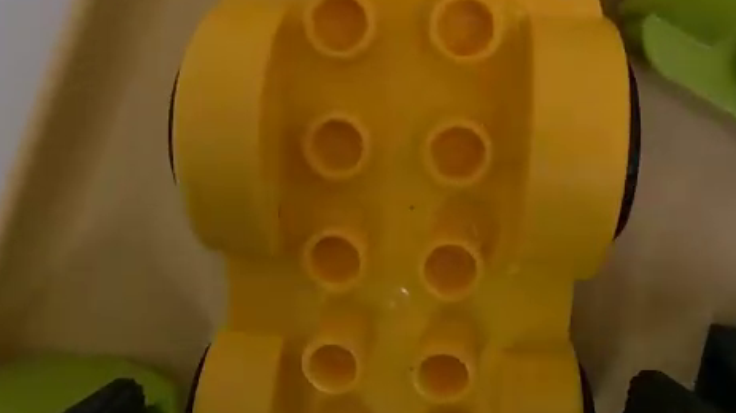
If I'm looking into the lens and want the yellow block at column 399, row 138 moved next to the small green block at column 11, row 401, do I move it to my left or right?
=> right
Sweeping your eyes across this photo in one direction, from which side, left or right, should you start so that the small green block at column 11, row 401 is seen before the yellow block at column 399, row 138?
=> left
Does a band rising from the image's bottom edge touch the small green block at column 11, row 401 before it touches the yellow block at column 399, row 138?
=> yes
